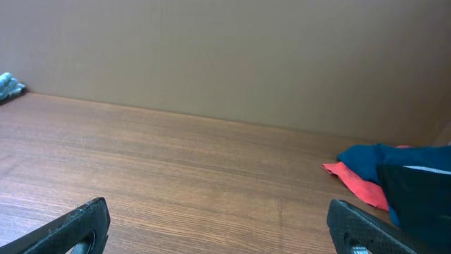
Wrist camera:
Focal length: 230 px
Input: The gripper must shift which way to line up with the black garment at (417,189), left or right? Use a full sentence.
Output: For alignment with the black garment, the direction of travel is right.
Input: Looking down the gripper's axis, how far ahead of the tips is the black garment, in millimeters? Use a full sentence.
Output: The forward distance from the fingertips along the approach axis to the black garment is 206 mm.
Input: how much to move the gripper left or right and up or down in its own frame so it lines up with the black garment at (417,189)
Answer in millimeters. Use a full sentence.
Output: The in-plane displacement from the gripper axis to the black garment at (417,189) amounts to 296 mm right and 161 mm down.
